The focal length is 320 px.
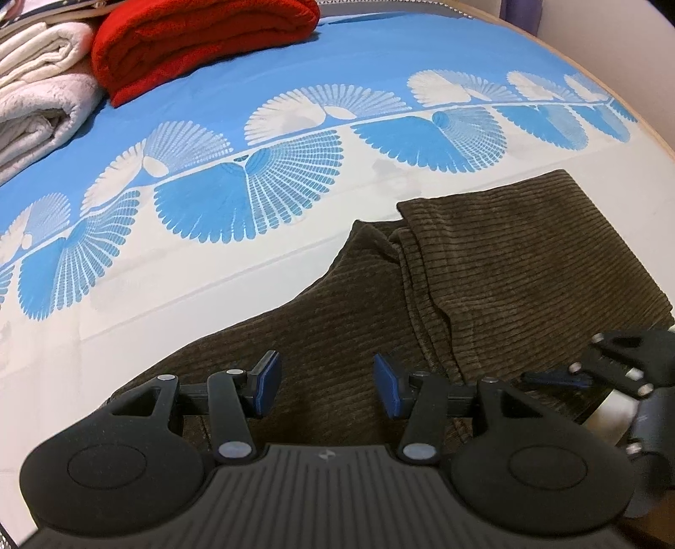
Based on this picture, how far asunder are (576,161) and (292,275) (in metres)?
0.574

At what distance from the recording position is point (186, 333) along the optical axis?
301 millimetres

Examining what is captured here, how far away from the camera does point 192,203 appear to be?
15.50 inches

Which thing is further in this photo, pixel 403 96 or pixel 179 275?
pixel 403 96

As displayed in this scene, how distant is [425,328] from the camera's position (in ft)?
0.833

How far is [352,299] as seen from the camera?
0.270m

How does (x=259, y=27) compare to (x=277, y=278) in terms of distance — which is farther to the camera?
(x=259, y=27)

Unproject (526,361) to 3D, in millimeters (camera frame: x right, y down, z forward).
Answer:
(167, 68, 229)

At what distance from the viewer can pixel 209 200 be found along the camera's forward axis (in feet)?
1.294

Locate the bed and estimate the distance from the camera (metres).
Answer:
[295,55], 0.645 metres

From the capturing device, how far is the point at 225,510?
4.2 cm

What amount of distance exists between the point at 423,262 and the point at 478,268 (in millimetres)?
54

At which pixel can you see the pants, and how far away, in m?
(485,287), 0.262 m

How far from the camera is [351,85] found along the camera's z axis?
0.544 metres

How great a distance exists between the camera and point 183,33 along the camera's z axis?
1.726 feet

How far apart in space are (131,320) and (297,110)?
0.430m

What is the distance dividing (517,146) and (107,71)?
925 mm

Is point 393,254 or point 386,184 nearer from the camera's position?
point 393,254

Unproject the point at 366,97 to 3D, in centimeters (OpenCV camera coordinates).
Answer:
(6.5, -34.4, 51.8)
